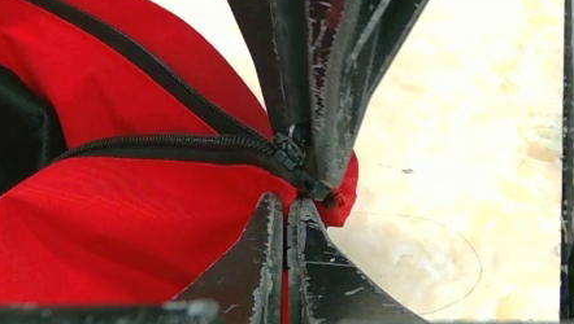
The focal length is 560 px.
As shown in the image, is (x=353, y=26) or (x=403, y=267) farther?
(x=403, y=267)

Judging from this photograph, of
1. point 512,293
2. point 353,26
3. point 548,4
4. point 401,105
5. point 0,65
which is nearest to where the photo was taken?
point 353,26

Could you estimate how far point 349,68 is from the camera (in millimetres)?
145

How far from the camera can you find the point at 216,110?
181 millimetres

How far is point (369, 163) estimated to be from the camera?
34.3 cm

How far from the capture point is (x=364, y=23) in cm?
14.5

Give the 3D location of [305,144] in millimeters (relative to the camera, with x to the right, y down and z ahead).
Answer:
(5, -5, 150)

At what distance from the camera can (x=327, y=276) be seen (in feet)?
0.300

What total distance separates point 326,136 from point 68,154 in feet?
0.305

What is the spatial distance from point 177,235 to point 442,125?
0.239 metres

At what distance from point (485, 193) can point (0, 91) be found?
25.3 centimetres

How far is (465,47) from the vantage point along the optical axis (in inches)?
16.31

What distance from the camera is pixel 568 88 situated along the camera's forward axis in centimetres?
37.6

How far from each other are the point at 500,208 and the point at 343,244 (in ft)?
0.294

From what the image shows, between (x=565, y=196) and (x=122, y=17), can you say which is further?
(x=565, y=196)

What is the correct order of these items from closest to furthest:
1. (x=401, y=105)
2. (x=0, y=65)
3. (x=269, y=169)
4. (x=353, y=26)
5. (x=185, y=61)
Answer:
(x=353, y=26) → (x=269, y=169) → (x=185, y=61) → (x=0, y=65) → (x=401, y=105)

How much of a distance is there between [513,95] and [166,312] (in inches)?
14.84

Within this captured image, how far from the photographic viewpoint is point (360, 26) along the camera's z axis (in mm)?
144

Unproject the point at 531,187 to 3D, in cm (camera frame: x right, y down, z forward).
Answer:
(13.9, 1.4, 31.8)

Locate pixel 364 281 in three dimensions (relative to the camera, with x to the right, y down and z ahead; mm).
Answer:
(12, 19, 91)

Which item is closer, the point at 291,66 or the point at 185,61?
the point at 291,66

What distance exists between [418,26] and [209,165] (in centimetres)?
31.9

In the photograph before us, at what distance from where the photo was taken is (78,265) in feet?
0.586
